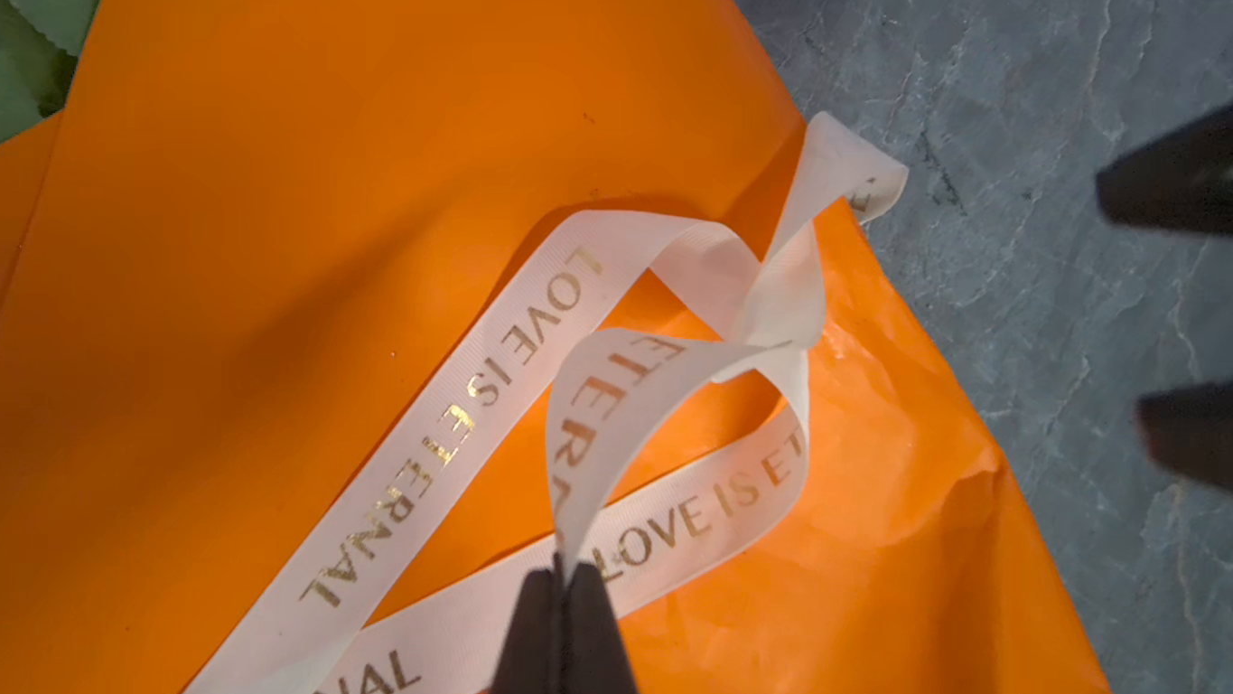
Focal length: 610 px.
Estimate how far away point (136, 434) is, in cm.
14.8
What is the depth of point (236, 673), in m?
0.15
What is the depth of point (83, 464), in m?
0.15
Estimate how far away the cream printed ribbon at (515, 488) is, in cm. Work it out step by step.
Actual size ~ 8.4 cm
Endpoints: (412, 404), (652, 600)
Size in pixels = sqrt((652 - 412)**2 + (600 - 404)**2) = 310 px
Distance from the camera = focal length * actual size / size in pixels = 610 * 8.4 / 310 = 16.5 cm
